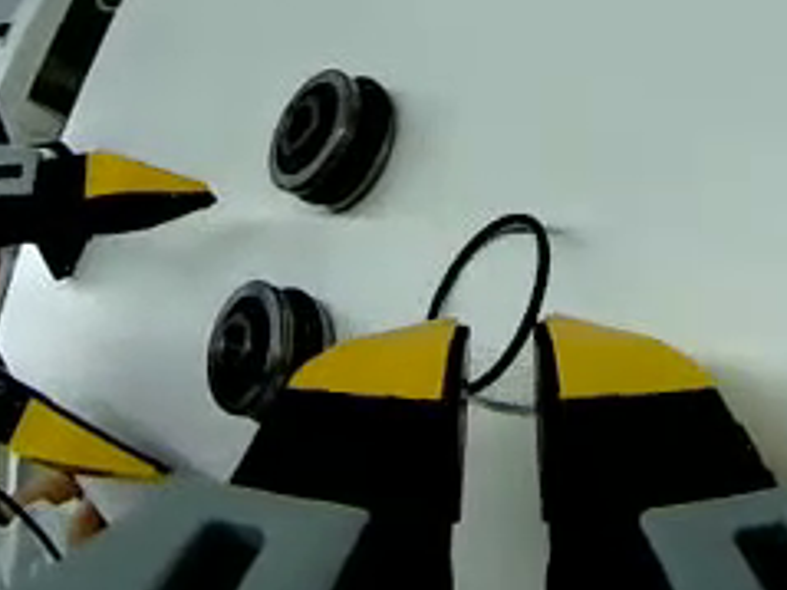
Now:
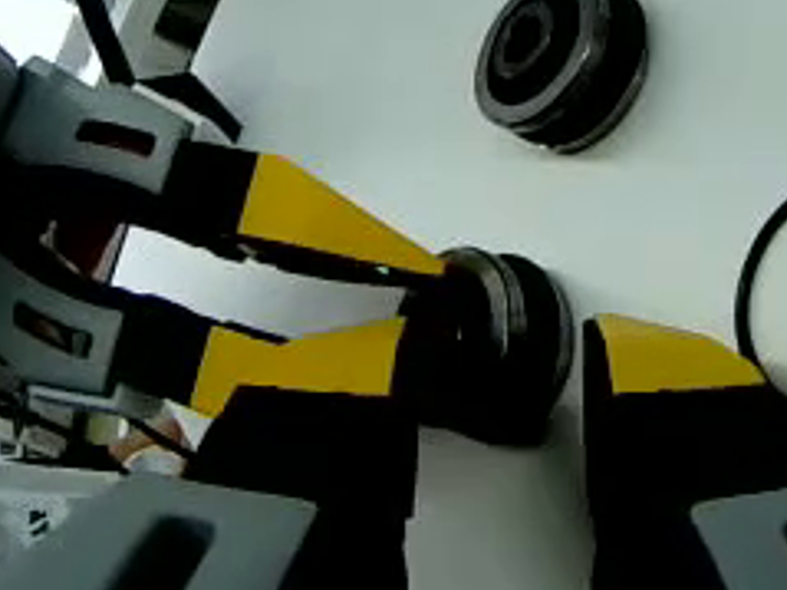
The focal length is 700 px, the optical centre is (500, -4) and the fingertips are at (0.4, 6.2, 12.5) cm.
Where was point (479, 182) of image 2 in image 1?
[274, 234]
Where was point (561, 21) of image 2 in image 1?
[324, 110]
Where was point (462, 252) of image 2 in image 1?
[255, 285]
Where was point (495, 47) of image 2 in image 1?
[281, 130]
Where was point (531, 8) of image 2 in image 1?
[306, 100]
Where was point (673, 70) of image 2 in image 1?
[419, 144]
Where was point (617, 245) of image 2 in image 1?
[366, 280]
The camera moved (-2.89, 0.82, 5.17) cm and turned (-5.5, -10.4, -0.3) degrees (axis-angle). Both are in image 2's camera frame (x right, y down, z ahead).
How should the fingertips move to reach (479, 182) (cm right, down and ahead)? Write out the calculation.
Same point in image 1: (274, 234)
Lens distortion: too large to triangulate
Depth: about 18.5 cm
Right of the camera: about -0.6 cm
Down from the camera: about 5.1 cm
Offset = (right, down, depth) - fingertips = (-0.6, 5.1, 18.5) - (0.4, 6.2, 12.5) = (-1.0, -1.1, 6.0) cm
Would closing now pinch that exact spot? no
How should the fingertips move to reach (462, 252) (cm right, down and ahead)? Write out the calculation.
Same point in image 1: (255, 285)
Lens distortion: too large to triangulate
Depth: about 14.6 cm
Right of the camera: about -0.8 cm
Down from the camera: about 5.6 cm
Offset = (right, down, depth) - fingertips = (-0.8, 5.6, 14.6) - (0.4, 6.2, 12.5) = (-1.2, -0.6, 2.1) cm
Would closing now pinch that exact spot? no
